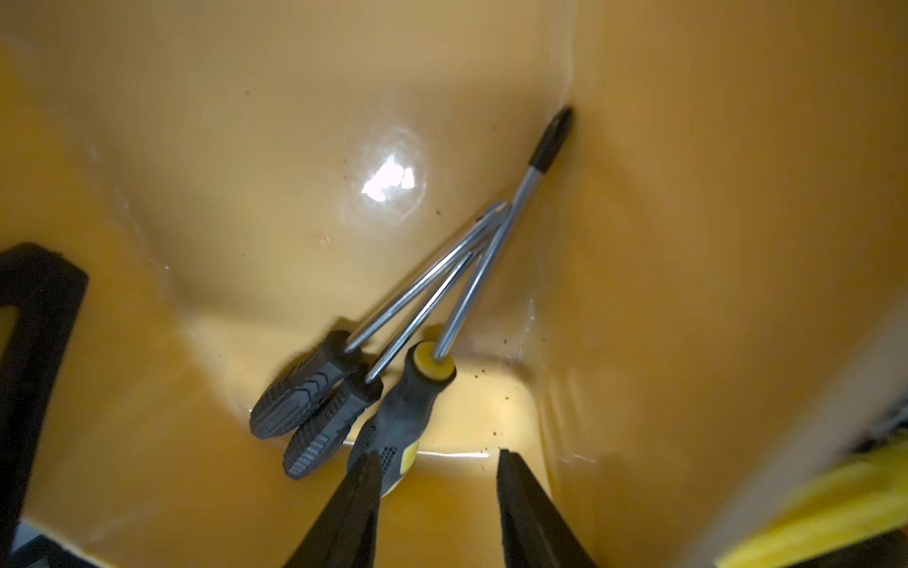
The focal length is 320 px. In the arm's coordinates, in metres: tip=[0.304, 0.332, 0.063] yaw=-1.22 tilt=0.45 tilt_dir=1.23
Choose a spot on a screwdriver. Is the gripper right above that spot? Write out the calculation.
Screwdriver: pixel (298, 391)
Where the gripper would land: (477, 399)
Gap right in the image: about -0.067 m
Gap up in the image: about 0.005 m
Image right, in the arm's axes = (cos(yaw), sin(yaw)) = (cos(-1.22), sin(-1.22)) = (0.344, -0.939)
Image up, in the arm's axes = (-sin(yaw), cos(yaw)) = (0.939, 0.344)
Move = gap right * image right + gap up * image up = -0.067 * (0.344, -0.939) + 0.005 * (0.939, 0.344) = (-0.018, 0.065) m
New position = tip + move = (0.304, 0.332) + (-0.018, 0.065) = (0.286, 0.397) m
Distance to move = sqrt((-0.018)^2 + 0.065^2) = 0.067 m
Lined up (within 0.02 m)? 0.067 >= 0.02, so no
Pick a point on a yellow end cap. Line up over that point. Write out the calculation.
Yellow end cap: pixel (436, 371)
Where the gripper would land: (477, 399)
Gap right in the image: about -0.012 m
Gap up in the image: about 0.017 m
Image right, in the arm's axes = (cos(yaw), sin(yaw)) = (cos(-1.22), sin(-1.22)) = (0.344, -0.939)
Image up, in the arm's axes = (-sin(yaw), cos(yaw)) = (0.939, 0.344)
Move = gap right * image right + gap up * image up = -0.012 * (0.344, -0.939) + 0.017 * (0.939, 0.344) = (0.012, 0.017) m
New position = tip + move = (0.304, 0.332) + (0.012, 0.017) = (0.316, 0.349) m
Distance to move = sqrt(0.012^2 + 0.017^2) = 0.021 m
Already lined up (within 0.02 m)? 0.021 >= 0.02, so no
